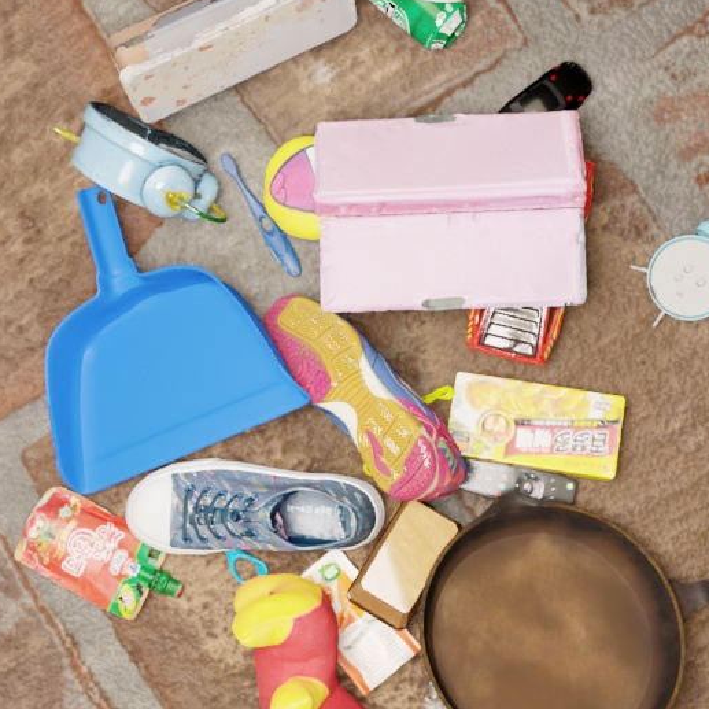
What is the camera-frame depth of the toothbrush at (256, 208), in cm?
115.9
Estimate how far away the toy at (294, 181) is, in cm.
114.1
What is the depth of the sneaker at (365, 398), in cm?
111.5
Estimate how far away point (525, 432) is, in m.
1.112
